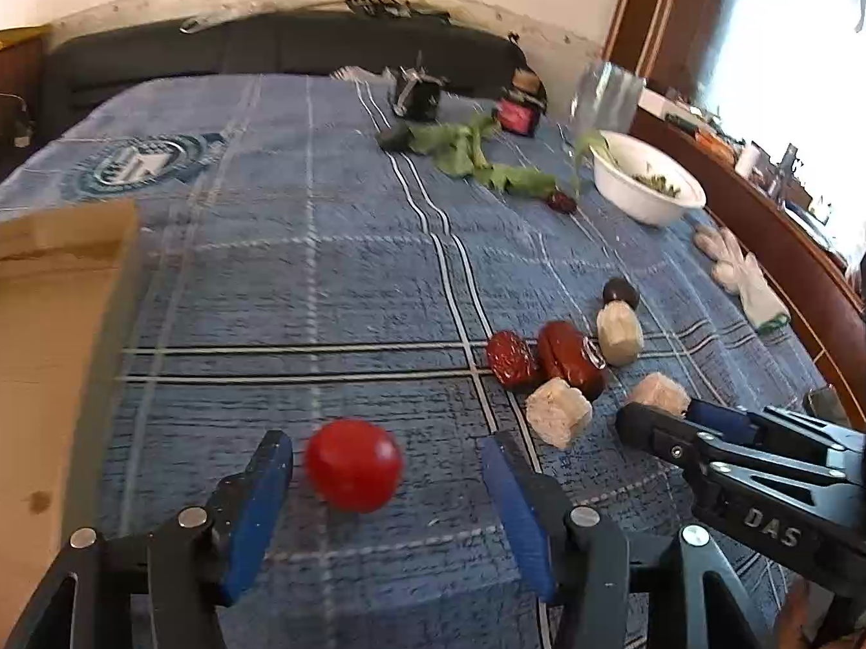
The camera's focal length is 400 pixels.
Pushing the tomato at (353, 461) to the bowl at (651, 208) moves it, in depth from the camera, farther
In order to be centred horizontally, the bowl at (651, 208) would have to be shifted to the left.
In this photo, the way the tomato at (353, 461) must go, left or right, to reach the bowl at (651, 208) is right.
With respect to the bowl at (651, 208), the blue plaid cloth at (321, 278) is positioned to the left in the frame.
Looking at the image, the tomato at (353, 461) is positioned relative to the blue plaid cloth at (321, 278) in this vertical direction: down.
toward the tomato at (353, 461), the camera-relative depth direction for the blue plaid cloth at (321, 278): closer
